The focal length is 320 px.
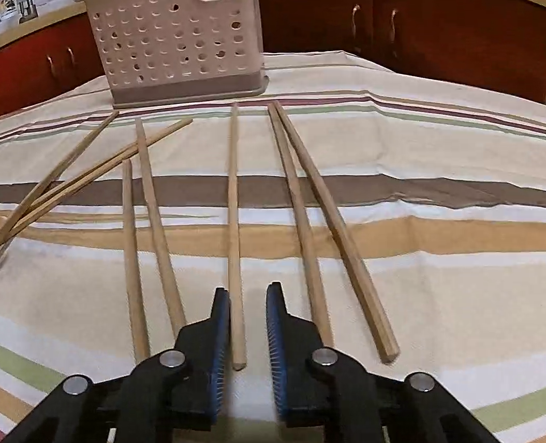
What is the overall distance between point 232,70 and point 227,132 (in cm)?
9.1

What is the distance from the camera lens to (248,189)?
0.621 ft

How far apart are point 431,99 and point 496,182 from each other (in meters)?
0.15

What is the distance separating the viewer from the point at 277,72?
0.35 m

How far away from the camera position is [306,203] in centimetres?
17.5

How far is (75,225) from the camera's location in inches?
6.95

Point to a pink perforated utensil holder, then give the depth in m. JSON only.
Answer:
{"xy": [176, 31], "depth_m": 0.259}

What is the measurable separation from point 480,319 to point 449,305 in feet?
0.06

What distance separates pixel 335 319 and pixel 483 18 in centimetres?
59.4

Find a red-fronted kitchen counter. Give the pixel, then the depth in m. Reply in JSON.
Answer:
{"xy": [399, 10], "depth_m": 0.477}

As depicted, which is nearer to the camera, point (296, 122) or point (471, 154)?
point (471, 154)

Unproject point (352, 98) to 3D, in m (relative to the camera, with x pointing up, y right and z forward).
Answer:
(0.116, 0.077, 0.279)

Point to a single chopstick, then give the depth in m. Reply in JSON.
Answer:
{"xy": [234, 207], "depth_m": 0.175}

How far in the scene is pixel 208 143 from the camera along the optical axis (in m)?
0.23

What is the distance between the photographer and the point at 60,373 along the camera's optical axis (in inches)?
4.09

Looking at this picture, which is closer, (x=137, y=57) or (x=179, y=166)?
(x=179, y=166)

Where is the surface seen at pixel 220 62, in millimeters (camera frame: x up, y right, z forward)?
(158, -49, 284)

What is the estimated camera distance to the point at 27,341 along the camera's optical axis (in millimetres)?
113

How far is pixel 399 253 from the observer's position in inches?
5.67

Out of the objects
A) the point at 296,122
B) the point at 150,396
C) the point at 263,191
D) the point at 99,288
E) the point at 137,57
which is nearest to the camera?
the point at 150,396
